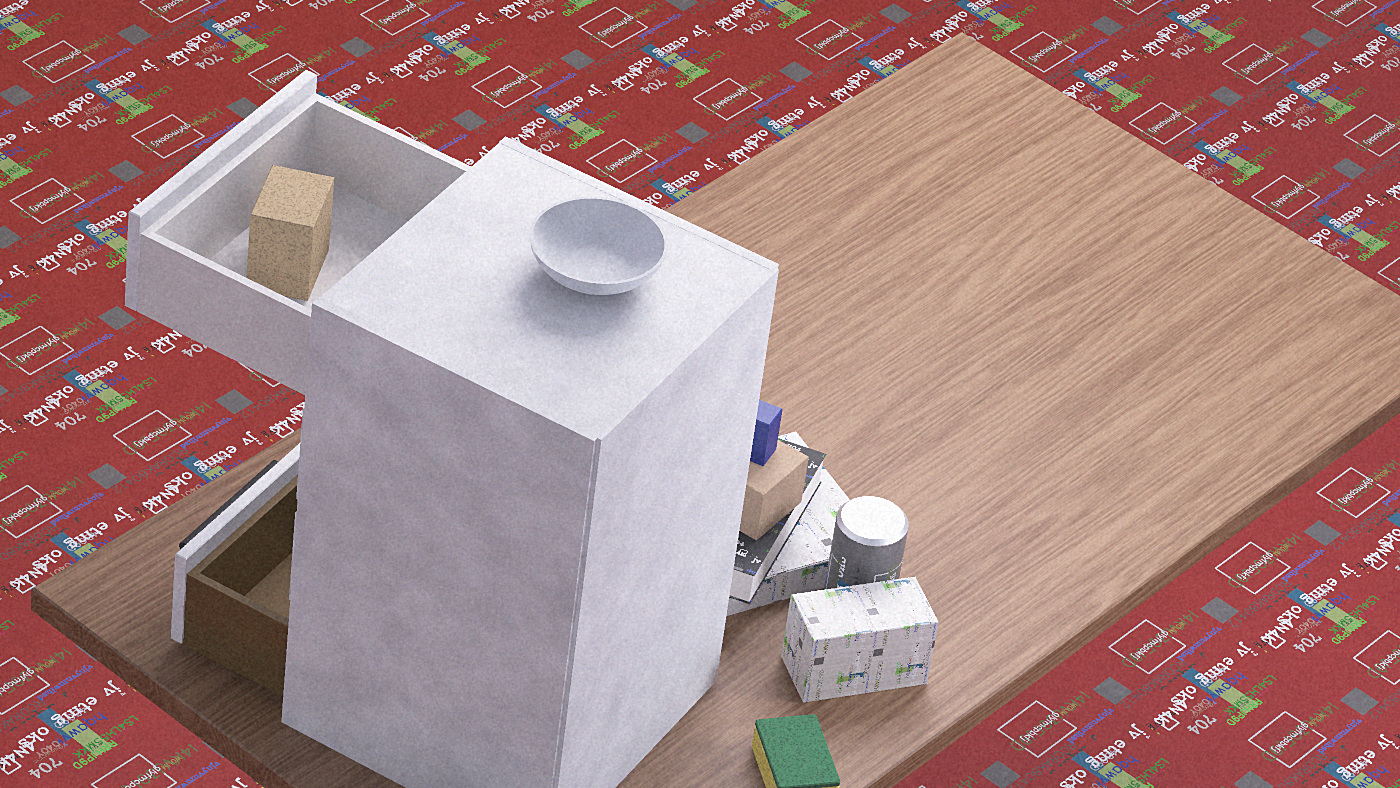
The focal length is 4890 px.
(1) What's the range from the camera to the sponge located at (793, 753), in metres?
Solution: 4.30
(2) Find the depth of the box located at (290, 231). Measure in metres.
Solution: 4.14
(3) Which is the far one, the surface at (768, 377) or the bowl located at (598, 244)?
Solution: surface at (768, 377)
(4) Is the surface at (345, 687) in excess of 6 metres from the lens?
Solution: No.
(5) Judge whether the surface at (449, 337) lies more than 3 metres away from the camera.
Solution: Yes.
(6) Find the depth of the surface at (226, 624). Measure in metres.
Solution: 4.31
